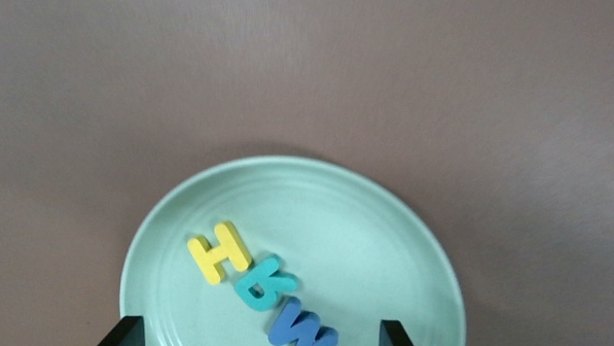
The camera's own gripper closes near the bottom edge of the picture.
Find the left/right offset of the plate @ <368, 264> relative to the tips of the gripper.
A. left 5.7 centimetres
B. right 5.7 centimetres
B
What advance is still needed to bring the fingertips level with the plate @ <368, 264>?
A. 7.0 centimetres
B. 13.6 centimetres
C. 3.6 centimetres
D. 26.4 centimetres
A
